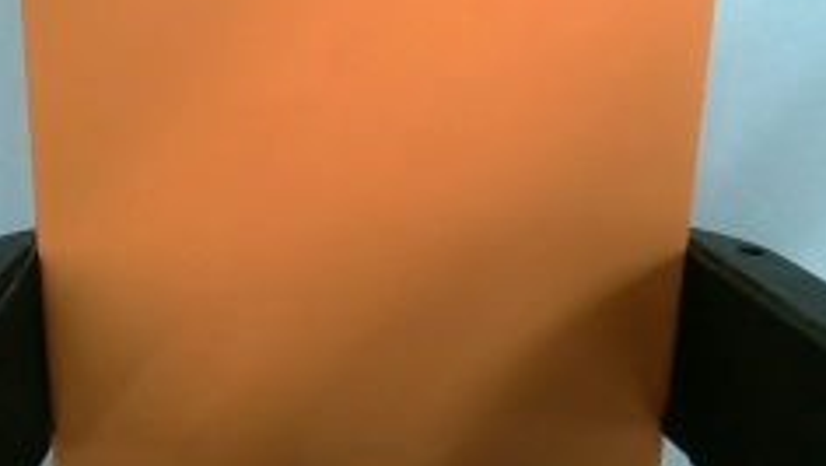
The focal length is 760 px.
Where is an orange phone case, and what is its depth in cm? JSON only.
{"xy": [365, 54], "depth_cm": 7.7}
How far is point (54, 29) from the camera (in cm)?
7.7
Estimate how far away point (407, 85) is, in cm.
7.8
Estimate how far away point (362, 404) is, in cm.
8.6
